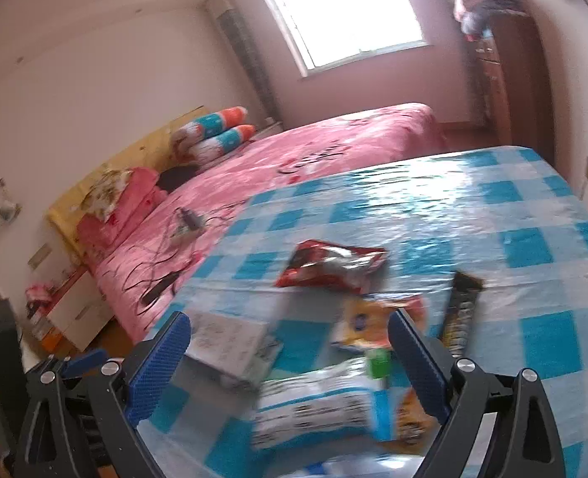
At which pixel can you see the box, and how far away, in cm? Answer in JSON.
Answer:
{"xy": [231, 344], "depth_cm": 20.4}

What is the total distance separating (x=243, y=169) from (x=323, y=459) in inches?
53.77

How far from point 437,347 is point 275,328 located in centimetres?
19.4

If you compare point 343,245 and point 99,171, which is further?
point 99,171

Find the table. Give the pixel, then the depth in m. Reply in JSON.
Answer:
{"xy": [498, 225], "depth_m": 0.218}

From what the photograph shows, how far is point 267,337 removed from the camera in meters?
0.21

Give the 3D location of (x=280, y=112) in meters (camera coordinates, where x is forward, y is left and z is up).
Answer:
(2.893, 0.159, 1.551)

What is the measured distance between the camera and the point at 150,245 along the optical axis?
100.9 cm

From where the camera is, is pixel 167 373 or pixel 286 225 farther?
pixel 286 225

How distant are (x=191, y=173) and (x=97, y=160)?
907 millimetres

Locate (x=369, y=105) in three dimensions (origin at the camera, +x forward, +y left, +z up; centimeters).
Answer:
(229.4, -77.3, 136.6)

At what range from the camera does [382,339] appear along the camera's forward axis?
7.12 inches

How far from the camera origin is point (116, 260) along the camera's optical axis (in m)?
1.09

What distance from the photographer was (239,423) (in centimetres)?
17.0

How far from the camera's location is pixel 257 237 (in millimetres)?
425

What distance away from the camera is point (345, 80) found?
225.1 centimetres

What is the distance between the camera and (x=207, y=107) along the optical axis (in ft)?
8.08

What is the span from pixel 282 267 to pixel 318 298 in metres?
0.09
